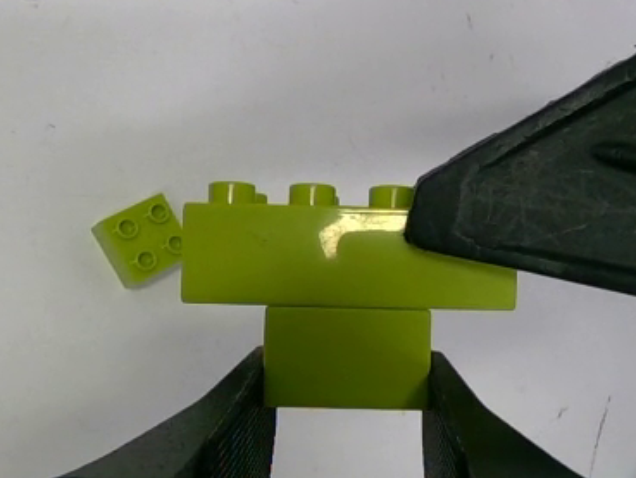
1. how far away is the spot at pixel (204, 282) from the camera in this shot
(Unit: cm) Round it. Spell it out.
Thirteen centimetres
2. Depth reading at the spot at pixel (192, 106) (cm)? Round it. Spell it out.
Thirty-five centimetres
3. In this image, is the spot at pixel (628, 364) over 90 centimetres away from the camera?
No
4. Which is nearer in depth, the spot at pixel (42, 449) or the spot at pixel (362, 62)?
The spot at pixel (42, 449)
